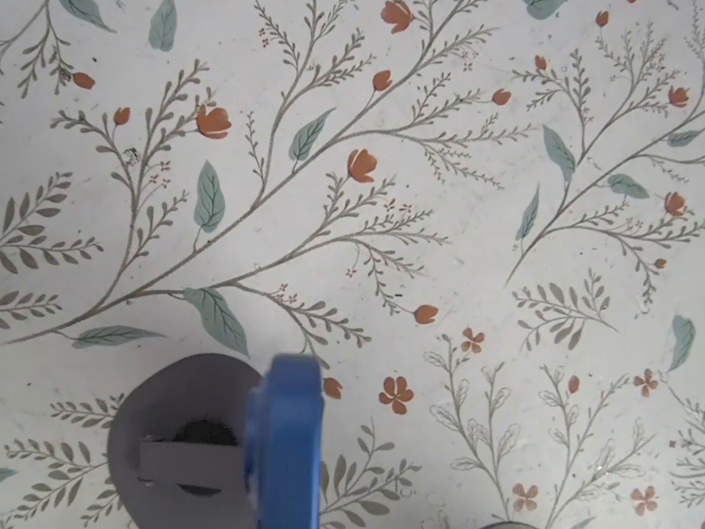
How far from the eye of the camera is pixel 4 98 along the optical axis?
237 mm

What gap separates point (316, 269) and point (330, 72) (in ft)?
0.299

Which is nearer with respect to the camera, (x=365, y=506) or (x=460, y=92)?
(x=365, y=506)

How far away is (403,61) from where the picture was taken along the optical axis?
279 mm

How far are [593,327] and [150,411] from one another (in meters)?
0.220

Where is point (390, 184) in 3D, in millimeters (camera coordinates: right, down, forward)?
(16, -35, 267)

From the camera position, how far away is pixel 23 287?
0.735 ft

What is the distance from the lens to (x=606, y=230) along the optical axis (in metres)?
0.287

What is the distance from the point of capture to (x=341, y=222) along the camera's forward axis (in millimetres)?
259

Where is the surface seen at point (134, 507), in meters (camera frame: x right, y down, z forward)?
(-0.099, 0.102, 0.216)

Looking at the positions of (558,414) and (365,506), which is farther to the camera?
(558,414)

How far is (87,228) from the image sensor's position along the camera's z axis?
0.769 feet

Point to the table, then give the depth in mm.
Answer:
(397, 115), 274 mm

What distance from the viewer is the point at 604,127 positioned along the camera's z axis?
0.297 meters

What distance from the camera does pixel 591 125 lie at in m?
0.295

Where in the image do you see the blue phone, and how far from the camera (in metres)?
(287, 491), 0.062 metres

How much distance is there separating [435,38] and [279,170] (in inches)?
4.00

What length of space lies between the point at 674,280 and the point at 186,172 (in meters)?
0.251

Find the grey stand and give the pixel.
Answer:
[154, 442]
